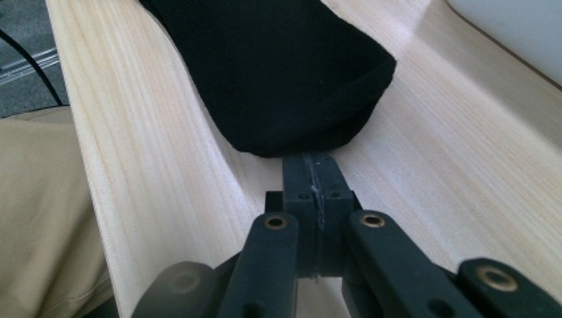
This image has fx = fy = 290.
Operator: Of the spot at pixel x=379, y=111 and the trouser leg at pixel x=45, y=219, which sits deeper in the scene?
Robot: the trouser leg at pixel x=45, y=219
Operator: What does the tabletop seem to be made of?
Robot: Light wood or wood laminate.
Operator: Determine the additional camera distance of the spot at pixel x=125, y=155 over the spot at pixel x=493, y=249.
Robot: approximately 0.024 m
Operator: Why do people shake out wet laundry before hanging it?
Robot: Shaking it out loosens creases, so it dries smoother and needs less ironing.
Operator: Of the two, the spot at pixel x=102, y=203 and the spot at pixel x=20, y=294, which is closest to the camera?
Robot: the spot at pixel x=102, y=203
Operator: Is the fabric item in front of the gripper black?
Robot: Yes, it's black.
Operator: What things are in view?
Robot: A black fabric item, a pale wood-grain tabletop, a dark gripper, part of a white object, beige fabric that looks like clothing, a black cable and some grey floor.
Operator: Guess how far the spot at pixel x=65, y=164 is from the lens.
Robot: approximately 0.225 m
